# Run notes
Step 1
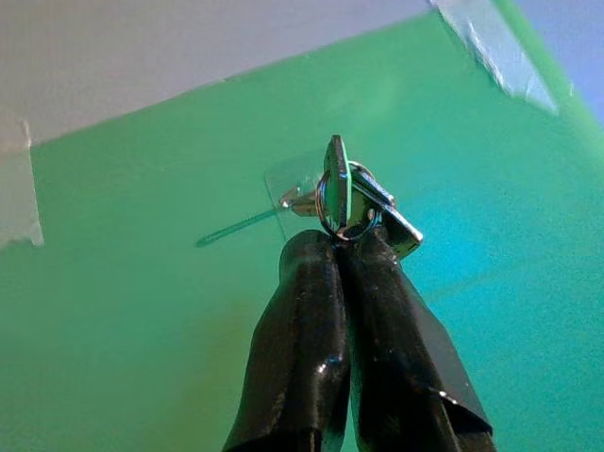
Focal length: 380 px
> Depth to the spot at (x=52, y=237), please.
0.223 m
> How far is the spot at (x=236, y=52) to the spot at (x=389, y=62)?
0.105 m
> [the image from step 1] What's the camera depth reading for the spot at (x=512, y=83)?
0.224 m
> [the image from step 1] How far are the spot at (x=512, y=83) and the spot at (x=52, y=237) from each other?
0.285 m
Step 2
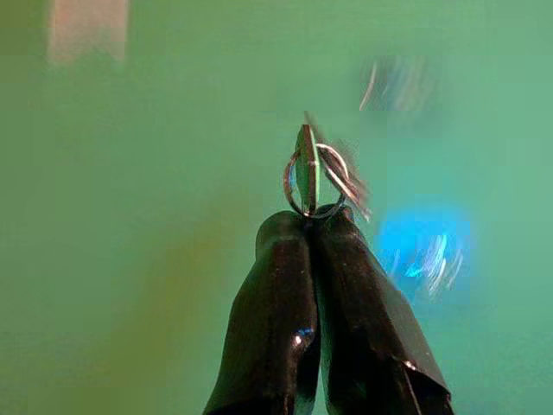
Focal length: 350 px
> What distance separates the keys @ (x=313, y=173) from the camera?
0.090 m
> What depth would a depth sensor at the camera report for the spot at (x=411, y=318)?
0.065 m
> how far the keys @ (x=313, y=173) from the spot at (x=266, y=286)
0.036 m
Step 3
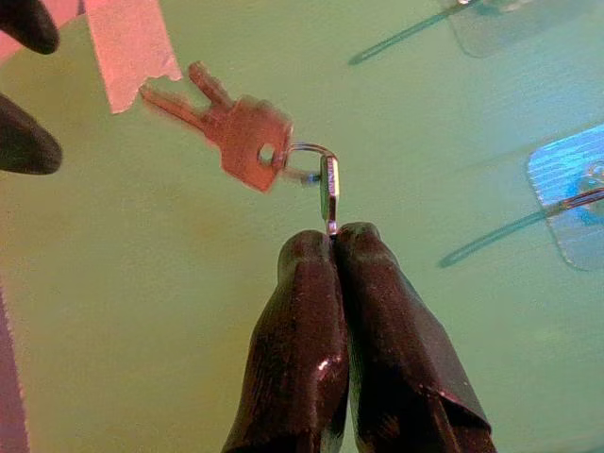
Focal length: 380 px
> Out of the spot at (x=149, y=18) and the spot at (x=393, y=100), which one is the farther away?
the spot at (x=149, y=18)
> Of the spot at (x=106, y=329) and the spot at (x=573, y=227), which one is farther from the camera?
the spot at (x=106, y=329)
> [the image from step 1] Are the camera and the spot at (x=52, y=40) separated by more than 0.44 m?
no
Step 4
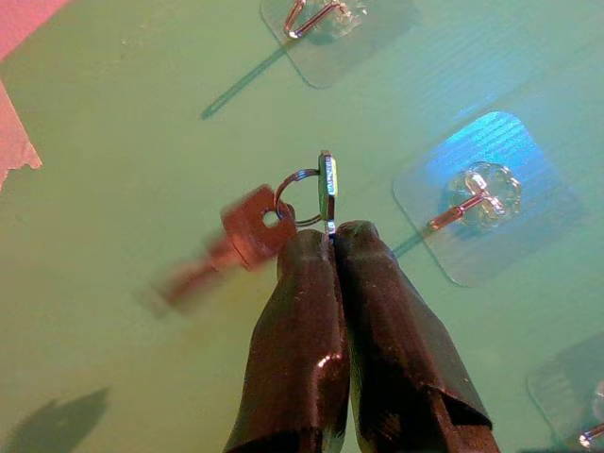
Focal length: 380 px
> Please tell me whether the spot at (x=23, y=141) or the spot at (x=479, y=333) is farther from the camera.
the spot at (x=23, y=141)
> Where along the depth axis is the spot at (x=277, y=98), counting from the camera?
0.177 m
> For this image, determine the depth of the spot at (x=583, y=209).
0.145 m
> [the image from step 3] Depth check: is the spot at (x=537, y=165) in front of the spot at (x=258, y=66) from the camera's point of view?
yes
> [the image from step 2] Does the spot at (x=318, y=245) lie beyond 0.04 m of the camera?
yes
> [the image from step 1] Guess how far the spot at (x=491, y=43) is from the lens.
0.236 m
